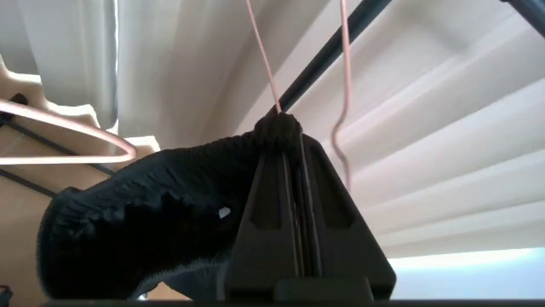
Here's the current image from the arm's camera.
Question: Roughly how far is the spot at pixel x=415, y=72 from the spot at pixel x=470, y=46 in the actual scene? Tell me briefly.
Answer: About 94 millimeters.

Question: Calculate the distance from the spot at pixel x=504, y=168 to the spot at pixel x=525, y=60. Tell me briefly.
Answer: I'd say 314 millimeters.

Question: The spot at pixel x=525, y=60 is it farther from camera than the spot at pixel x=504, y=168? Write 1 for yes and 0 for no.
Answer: 0

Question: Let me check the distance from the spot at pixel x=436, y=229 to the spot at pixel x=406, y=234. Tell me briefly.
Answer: Looks like 129 millimeters.

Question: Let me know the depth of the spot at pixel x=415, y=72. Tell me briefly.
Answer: The spot at pixel x=415, y=72 sits about 550 millimeters away.

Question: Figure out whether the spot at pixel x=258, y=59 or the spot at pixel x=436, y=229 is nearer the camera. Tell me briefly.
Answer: The spot at pixel x=258, y=59 is in front.

